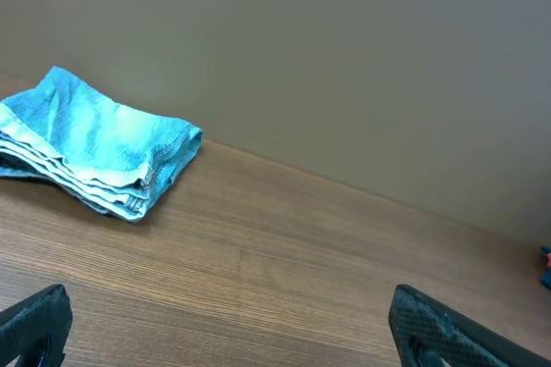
Q: What distance is the blue cloth at 59,136 from the robot's fingertips, in centimeters?
A: 37.1
